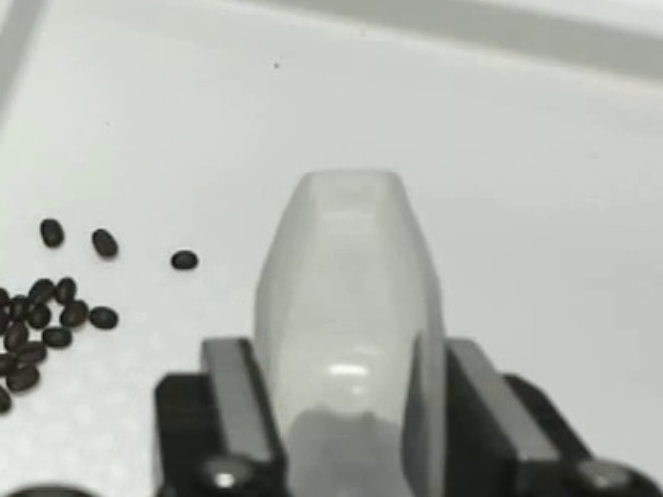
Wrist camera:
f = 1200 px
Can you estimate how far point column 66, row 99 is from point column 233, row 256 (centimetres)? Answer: Estimated: 9.8 centimetres.
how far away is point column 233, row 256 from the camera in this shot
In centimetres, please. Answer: Maybe 45.4 centimetres.
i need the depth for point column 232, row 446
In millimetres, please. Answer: Roughly 136 millimetres.
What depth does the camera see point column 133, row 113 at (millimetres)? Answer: Somewhere near 479 millimetres.
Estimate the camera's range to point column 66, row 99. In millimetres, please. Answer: 478 millimetres.
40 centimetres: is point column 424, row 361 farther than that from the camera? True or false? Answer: false
